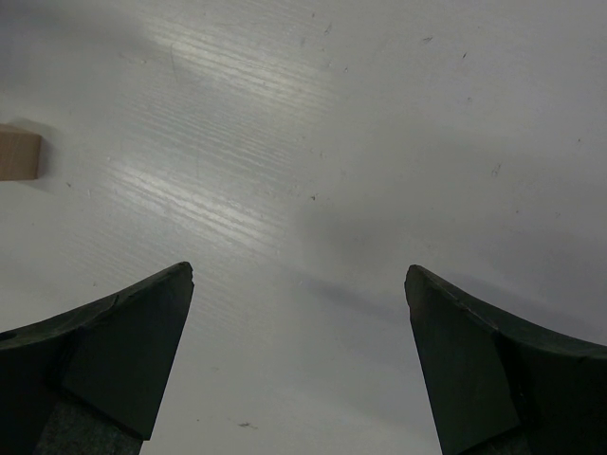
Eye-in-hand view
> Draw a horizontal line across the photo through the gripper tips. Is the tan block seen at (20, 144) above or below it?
In the photo, the tan block seen at (20, 144) is above the gripper tips.
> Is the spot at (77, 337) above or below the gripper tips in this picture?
In the picture, the spot at (77, 337) is below the gripper tips.
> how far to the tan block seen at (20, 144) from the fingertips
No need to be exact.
It's 8 inches.
